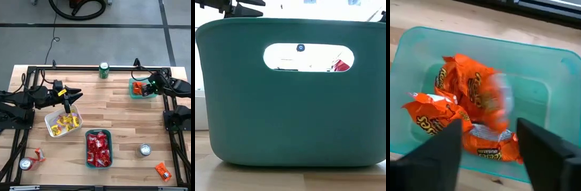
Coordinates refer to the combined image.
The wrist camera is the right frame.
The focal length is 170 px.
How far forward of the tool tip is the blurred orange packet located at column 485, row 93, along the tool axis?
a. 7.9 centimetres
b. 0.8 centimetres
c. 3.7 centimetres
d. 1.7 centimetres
a
